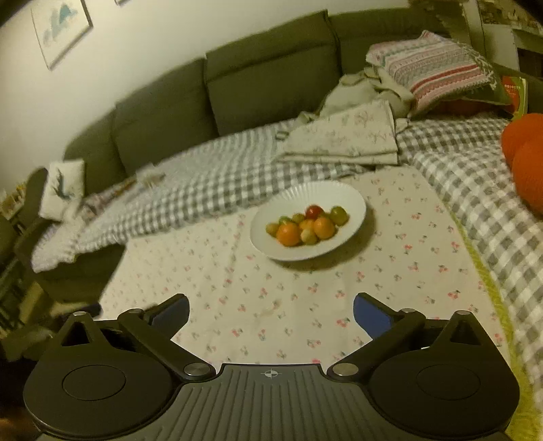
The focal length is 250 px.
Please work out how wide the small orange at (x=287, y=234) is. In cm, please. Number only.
3.9
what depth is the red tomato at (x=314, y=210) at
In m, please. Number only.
0.447
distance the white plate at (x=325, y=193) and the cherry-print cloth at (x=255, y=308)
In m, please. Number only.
0.258
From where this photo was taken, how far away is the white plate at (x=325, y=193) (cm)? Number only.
48.5
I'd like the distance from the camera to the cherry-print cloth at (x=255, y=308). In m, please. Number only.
0.372
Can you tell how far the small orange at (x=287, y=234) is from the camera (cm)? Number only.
41.3
